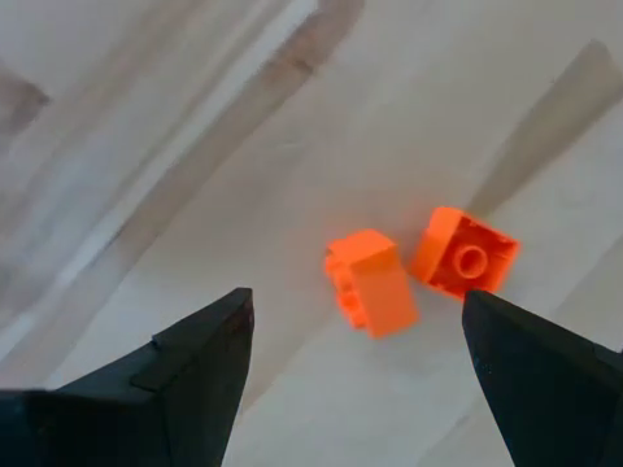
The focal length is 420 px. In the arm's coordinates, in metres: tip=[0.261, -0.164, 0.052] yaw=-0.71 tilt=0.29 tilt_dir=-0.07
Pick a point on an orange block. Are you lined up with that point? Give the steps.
Orange block: at (365, 270)
Where the gripper would land: (315, 254)
Gap right in the image ≈ 0.011 m
Gap up in the image ≈ 0.001 m
Image right, in the arm's axes = (cos(yaw), sin(yaw)) = (cos(-0.71), sin(-0.71)) = (0.758, -0.652)
Image up, in the arm's axes = (-sin(yaw), cos(yaw)) = (0.652, 0.758)
Move = gap right × image right + gap up × image up = 0.011 × (0.758, -0.652) + 0.001 × (0.652, 0.758) = (0.009, -0.006) m
Goal = tip + move = (0.261, -0.164) + (0.009, -0.006) = (0.270, -0.170) m
Length of the move = √(0.009² + (-0.006)²) = 0.011 m
Lined up (within 0.02 m)? 0.011 < 0.02, so yes
